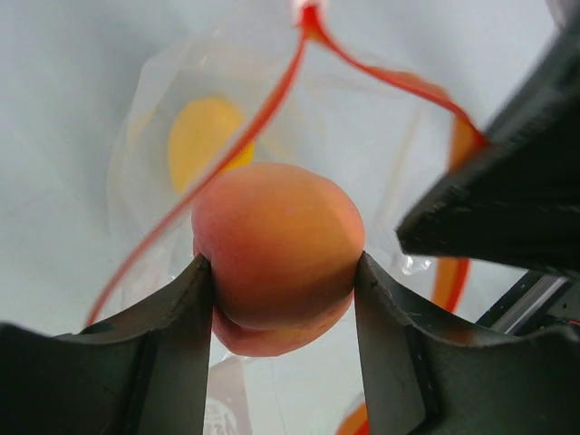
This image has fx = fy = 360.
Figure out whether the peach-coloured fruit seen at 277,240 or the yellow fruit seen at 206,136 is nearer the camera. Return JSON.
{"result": "peach-coloured fruit"}
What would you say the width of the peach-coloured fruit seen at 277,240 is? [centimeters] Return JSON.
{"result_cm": 5.7}
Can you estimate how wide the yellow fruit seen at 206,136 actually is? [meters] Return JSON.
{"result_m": 0.044}
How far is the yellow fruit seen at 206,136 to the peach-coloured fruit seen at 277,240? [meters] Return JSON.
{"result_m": 0.220}
